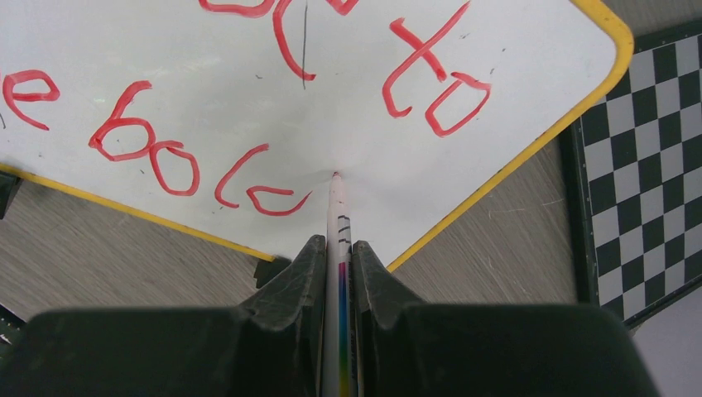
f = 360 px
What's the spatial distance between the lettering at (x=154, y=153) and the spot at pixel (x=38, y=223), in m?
Taking depth into account, the lettering at (x=154, y=153) and the spot at pixel (x=38, y=223) are 0.114 m apart.
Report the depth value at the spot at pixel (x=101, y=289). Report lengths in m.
Along the camera's viewing axis, the spot at pixel (x=101, y=289) is 0.243 m out.
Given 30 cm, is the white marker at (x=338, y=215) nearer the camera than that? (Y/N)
Y
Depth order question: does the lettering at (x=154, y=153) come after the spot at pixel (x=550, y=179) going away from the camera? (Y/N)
N
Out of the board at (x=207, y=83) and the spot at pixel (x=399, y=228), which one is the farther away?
Of the two, the board at (x=207, y=83) and the spot at pixel (x=399, y=228), the farther is the spot at pixel (x=399, y=228).
